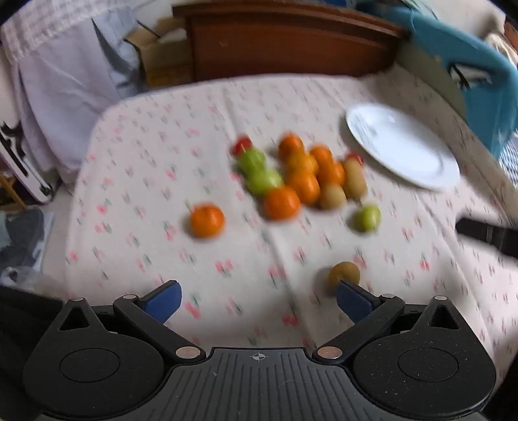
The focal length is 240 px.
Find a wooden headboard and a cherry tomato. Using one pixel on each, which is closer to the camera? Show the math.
Wooden headboard: at (234, 38), depth ~ 36.5 cm
Cherry tomato: at (243, 143), depth ~ 26.8 cm
Comparison: 26.8 < 36.5
Closer to the camera: cherry tomato
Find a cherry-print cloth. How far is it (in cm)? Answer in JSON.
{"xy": [159, 157], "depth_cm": 27.3}
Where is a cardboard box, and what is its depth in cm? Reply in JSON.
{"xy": [162, 47], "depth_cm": 44.1}
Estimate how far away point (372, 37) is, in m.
0.359
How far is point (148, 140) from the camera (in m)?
0.291
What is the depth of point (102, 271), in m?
0.187
